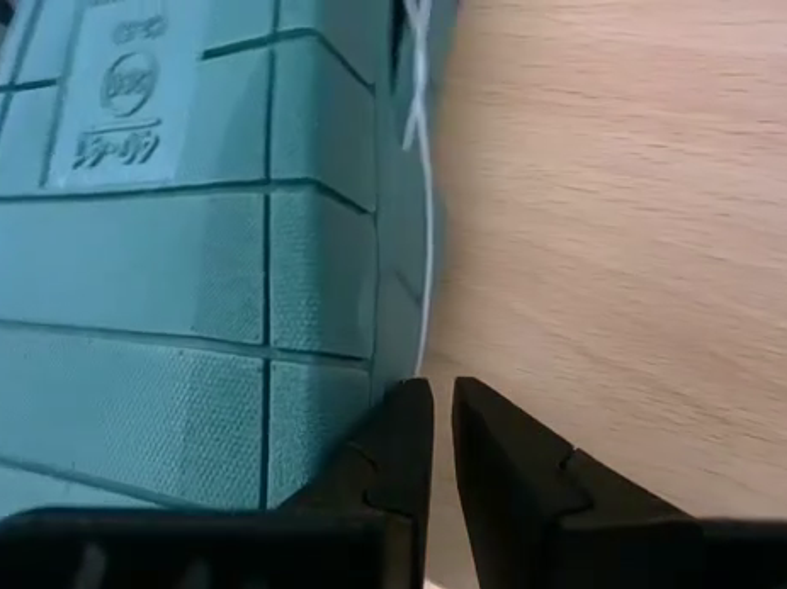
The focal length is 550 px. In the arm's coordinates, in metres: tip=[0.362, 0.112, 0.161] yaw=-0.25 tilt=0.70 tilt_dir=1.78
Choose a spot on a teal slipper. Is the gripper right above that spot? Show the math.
Teal slipper: at (155, 291)
Going straight down, the gripper lands at: (465, 416)
Error right in the image: about -0.050 m
Error up in the image: about 0.022 m
Image right, in the arm's axes = (cos(yaw), sin(yaw)) = (cos(-0.25), sin(-0.25)) = (0.969, -0.247)
Image up, in the arm's axes = (-sin(yaw), cos(yaw)) = (0.247, 0.969)
Move = error right * image right + error up * image up = -0.050 * (0.969, -0.247) + 0.022 * (0.247, 0.969) = (-0.043, 0.034) m
Target = tip + move = (0.362, 0.112) + (-0.043, 0.034) = (0.319, 0.146) m
Length of the move = sqrt((-0.043)^2 + 0.034^2) = 0.055 m
Lined up (within 0.02 m)? 0.055 >= 0.02, so no
